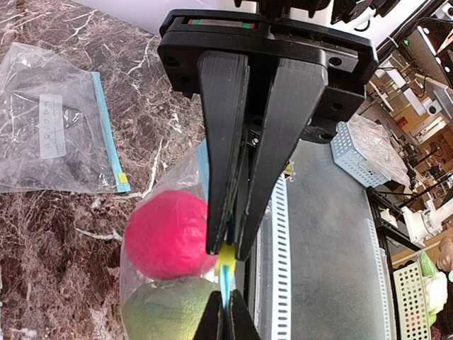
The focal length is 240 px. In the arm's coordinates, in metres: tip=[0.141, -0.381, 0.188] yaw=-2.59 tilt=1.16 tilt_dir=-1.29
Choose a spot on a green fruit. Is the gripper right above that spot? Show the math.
Green fruit: at (167, 312)
Going straight down, the gripper lands at: (197, 305)
Gap right in the image ≈ -0.014 m
Gap up in the image ≈ -0.004 m
Image right, in the arm's axes = (cos(yaw), sin(yaw)) = (cos(-2.59), sin(-2.59)) = (-0.852, -0.524)
Image up, in the arm's axes = (-sin(yaw), cos(yaw)) = (0.524, -0.852)
Move = gap right × image right + gap up × image up = -0.014 × (-0.852, -0.524) + (-0.004) × (0.524, -0.852) = (0.010, 0.011) m
Goal = tip + move = (0.141, -0.381) + (0.010, 0.011) = (0.151, -0.370) m
Length of the move = √(0.010² + 0.011²) = 0.015 m
Lined up (within 0.02 m)? 0.015 < 0.02, so yes
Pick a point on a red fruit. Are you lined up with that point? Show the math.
Red fruit: at (165, 230)
Going straight down, the gripper lands at: (197, 305)
Gap right in the image ≈ -0.014 m
Gap up in the image ≈ 0.048 m
Image right, in the arm's axes = (cos(yaw), sin(yaw)) = (cos(-2.59), sin(-2.59)) = (-0.852, -0.524)
Image up, in the arm's axes = (-sin(yaw), cos(yaw)) = (0.524, -0.852)
Move = gap right × image right + gap up × image up = -0.014 × (-0.852, -0.524) + 0.048 × (0.524, -0.852) = (0.037, -0.034) m
Goal = tip + move = (0.141, -0.381) + (0.037, -0.034) = (0.178, -0.415) m
Length of the move = √(0.037² + (-0.034)²) = 0.050 m
Lined up (within 0.02 m)? 0.050 ≥ 0.02, so no
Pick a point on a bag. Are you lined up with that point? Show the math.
Bag: at (57, 145)
Going straight down, the gripper lands at: (197, 305)
Gap right in the image ≈ -0.139 m
Gap up in the image ≈ 0.170 m
Image right, in the arm's axes = (cos(yaw), sin(yaw)) = (cos(-2.59), sin(-2.59)) = (-0.852, -0.524)
Image up, in the arm's axes = (-sin(yaw), cos(yaw)) = (0.524, -0.852)
Move = gap right × image right + gap up × image up = -0.139 × (-0.852, -0.524) + 0.170 × (0.524, -0.852) = (0.208, -0.072) m
Goal = tip + move = (0.141, -0.381) + (0.208, -0.072) = (0.349, -0.453) m
Length of the move = √(0.208² + (-0.072)²) = 0.220 m
Lined up (within 0.02 m)? 0.220 ≥ 0.02, so no
